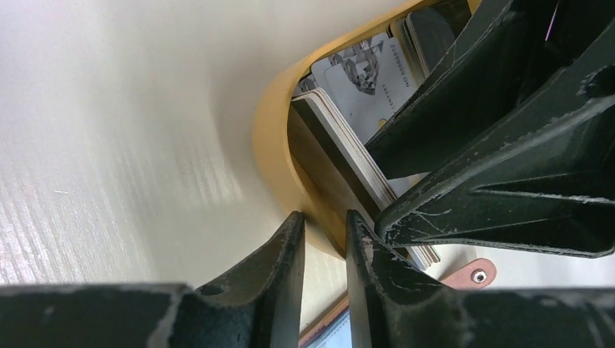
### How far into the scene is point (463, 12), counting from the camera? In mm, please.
I'd estimate 217 mm.

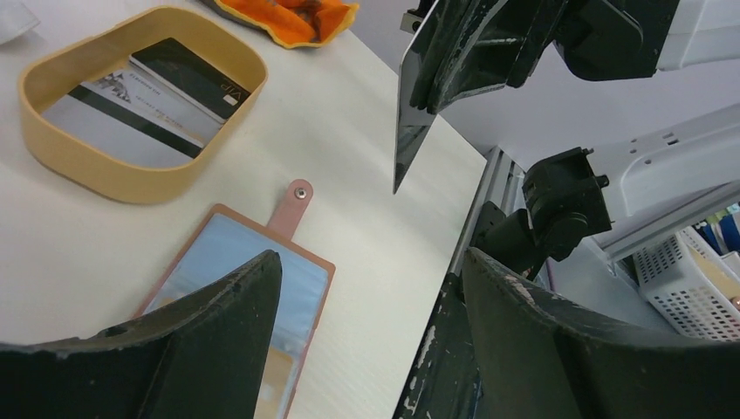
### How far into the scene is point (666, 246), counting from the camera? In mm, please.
I'd estimate 677 mm.

